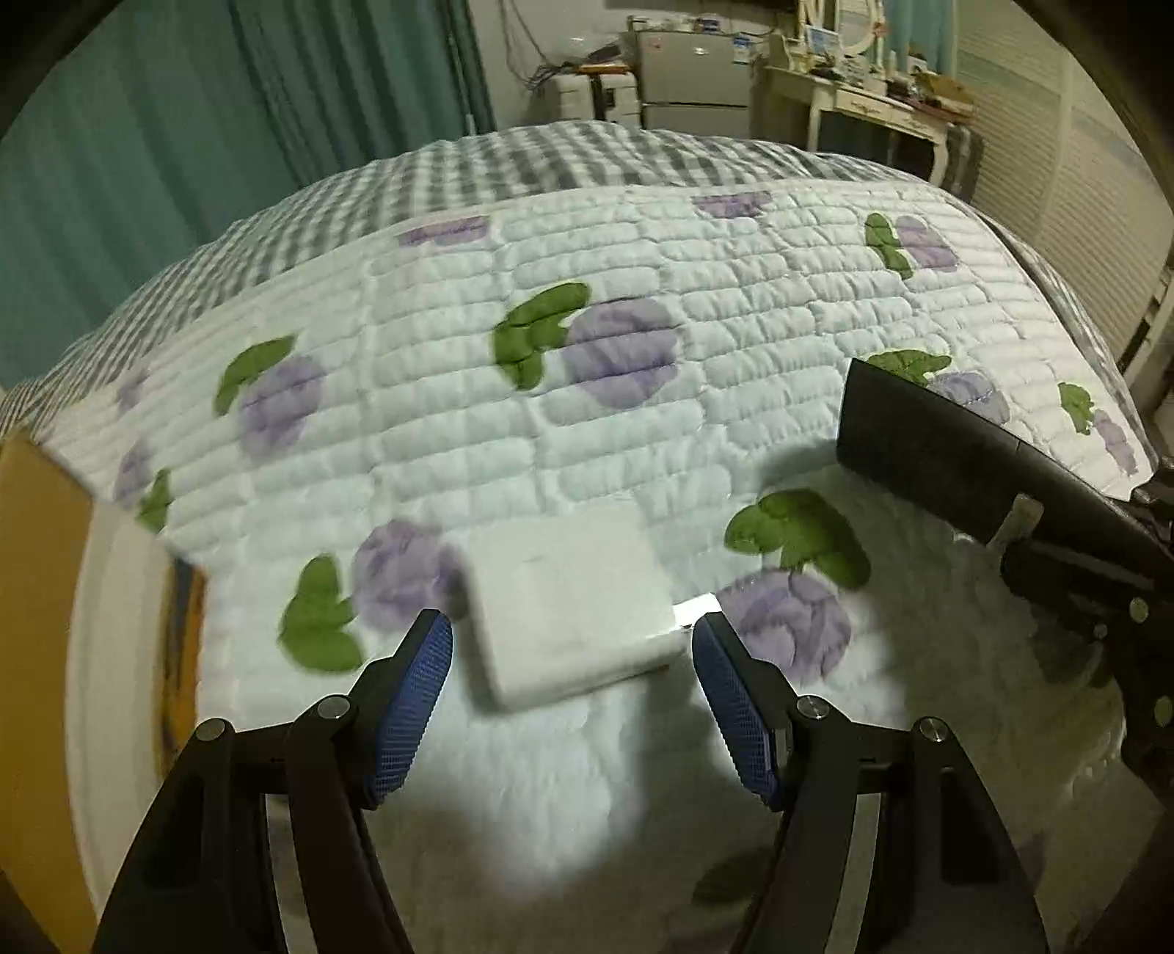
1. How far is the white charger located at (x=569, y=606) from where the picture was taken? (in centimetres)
Around 11.7 centimetres
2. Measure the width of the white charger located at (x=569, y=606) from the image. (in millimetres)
Around 55 millimetres
